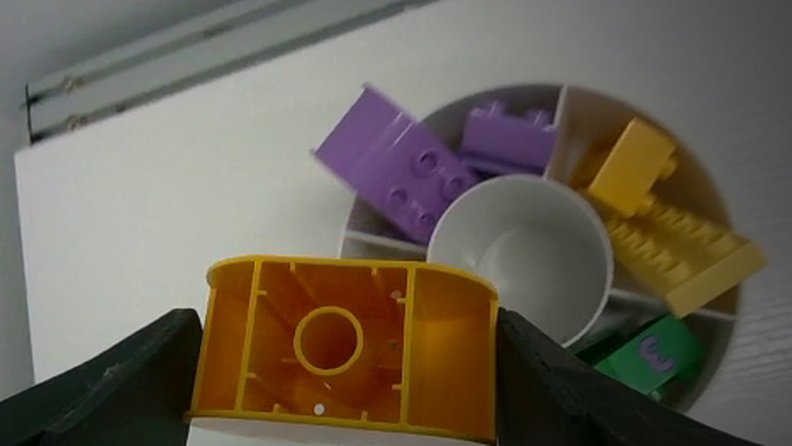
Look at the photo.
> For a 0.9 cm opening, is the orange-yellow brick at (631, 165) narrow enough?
No
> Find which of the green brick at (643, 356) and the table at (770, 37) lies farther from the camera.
The table
